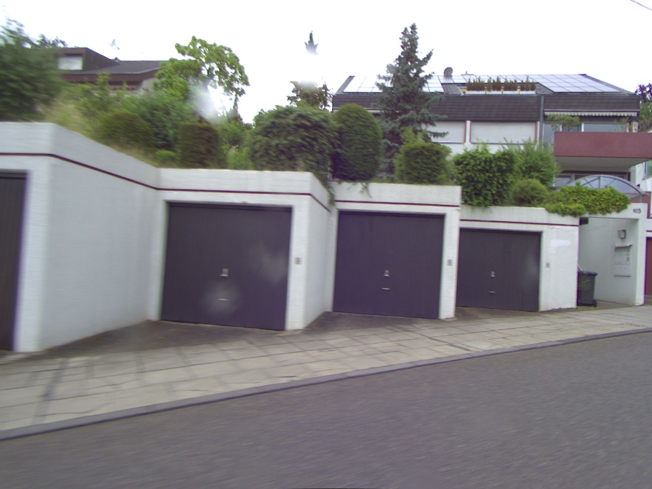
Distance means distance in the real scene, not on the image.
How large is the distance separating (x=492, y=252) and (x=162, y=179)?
339 inches

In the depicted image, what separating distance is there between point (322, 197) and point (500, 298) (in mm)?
6031

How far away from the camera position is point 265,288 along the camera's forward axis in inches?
285

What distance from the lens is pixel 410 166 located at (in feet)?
30.0

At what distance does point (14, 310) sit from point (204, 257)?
287 cm

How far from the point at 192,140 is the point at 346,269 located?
420 centimetres

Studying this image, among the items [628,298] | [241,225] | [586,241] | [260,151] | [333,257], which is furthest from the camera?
[586,241]

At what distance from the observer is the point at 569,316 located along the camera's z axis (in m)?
8.74

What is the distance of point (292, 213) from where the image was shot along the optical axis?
7079 mm

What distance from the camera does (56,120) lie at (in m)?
5.35

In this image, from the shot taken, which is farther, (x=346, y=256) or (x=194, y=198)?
(x=346, y=256)

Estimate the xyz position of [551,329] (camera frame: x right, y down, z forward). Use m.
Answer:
(4.07, 1.48, 7.12)

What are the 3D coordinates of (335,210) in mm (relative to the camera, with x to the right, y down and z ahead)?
(222, -763, 9235)

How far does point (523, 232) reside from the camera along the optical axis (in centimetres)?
1105

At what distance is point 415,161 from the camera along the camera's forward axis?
911 centimetres

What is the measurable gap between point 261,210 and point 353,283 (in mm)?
2979

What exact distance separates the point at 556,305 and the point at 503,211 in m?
2.79

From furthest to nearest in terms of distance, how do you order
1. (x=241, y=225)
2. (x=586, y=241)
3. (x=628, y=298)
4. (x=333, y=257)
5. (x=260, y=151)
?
(x=586, y=241) → (x=628, y=298) → (x=333, y=257) → (x=260, y=151) → (x=241, y=225)

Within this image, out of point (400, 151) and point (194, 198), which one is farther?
point (400, 151)

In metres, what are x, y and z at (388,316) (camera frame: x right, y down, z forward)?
(1.32, 1.45, 8.39)

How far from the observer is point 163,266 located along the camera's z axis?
7.54 metres

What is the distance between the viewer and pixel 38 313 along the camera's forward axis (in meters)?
5.19

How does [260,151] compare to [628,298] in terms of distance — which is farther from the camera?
[628,298]
